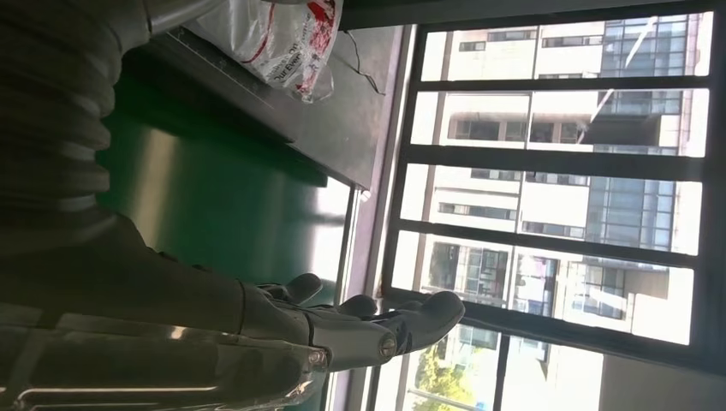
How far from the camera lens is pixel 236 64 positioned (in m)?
0.344
